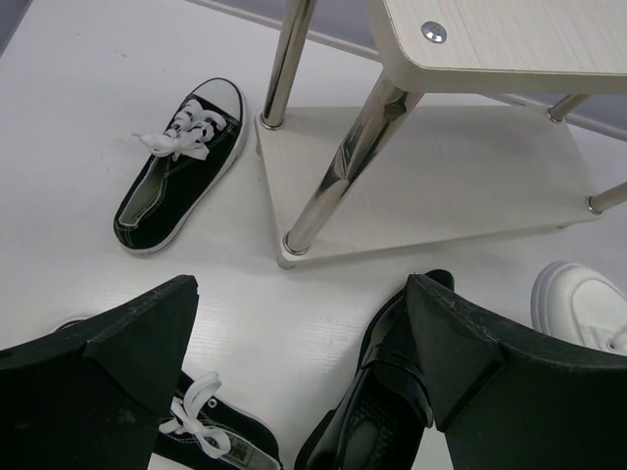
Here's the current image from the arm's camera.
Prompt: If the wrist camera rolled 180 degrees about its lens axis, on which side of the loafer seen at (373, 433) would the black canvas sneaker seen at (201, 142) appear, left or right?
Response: Right.

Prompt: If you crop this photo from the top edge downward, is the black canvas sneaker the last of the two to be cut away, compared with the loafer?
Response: No.

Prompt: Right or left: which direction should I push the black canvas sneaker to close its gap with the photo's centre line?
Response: Right.

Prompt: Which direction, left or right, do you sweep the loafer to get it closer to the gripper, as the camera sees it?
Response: Left.

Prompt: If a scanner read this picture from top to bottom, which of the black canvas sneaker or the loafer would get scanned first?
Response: The black canvas sneaker.

